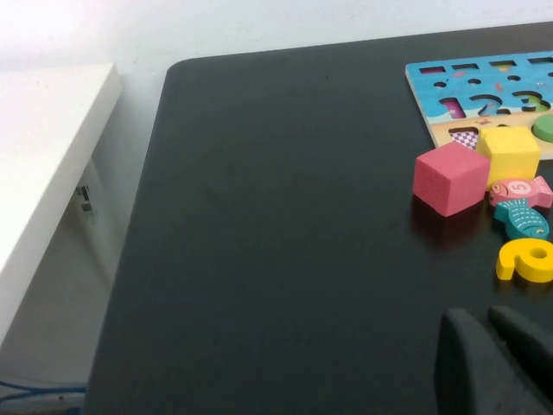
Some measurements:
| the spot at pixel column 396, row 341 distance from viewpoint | 30.9 cm |
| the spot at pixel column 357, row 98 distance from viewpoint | 54.5 cm |
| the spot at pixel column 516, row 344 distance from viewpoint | 9.8 cm |
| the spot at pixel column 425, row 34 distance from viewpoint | 65.4 cm |
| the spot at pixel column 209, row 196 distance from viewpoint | 43.3 cm |
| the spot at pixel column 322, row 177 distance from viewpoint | 44.2 cm |
